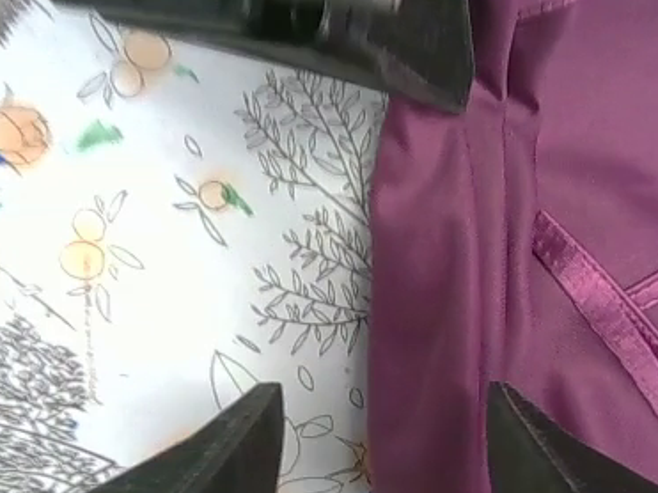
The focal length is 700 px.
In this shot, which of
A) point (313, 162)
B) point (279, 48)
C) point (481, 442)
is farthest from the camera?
point (313, 162)

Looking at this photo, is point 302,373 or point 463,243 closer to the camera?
point 463,243

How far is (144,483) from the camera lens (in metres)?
0.09

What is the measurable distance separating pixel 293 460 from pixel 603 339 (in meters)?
0.10

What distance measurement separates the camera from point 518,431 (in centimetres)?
10.7

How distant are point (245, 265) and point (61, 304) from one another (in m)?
0.05

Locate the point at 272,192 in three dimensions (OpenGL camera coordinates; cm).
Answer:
(-1.5, 1.5, -19.8)

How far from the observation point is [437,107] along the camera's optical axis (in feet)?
0.54

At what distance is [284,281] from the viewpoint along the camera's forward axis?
0.650 feet

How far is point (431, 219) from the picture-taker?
0.581 ft

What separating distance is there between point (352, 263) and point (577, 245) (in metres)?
0.06

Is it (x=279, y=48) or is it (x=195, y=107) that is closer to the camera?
(x=279, y=48)

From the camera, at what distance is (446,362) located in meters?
0.17

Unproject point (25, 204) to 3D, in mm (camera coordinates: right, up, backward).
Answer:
(-85, 11, -204)

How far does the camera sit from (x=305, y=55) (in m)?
0.12

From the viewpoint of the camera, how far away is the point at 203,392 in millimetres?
201

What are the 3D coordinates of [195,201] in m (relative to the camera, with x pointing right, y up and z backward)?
(-0.037, 0.012, -0.200)

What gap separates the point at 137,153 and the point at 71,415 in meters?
0.08

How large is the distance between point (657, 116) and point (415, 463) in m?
0.11

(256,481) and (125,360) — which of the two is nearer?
(256,481)

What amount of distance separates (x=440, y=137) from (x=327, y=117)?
0.03 m

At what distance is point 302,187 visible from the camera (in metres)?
0.20

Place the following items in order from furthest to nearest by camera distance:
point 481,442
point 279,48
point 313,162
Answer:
point 313,162, point 481,442, point 279,48
